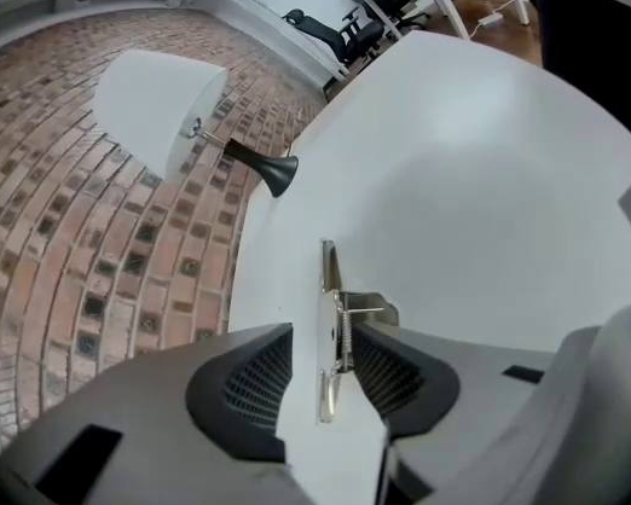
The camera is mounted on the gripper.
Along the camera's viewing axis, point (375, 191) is 16.3 cm out.
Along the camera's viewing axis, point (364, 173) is 18.0 cm out.
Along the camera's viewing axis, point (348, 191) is 19.2 cm out.
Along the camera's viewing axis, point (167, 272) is 33.2 cm out.
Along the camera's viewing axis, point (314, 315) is 18.4 cm out.
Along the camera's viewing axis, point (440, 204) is 11.3 cm out.
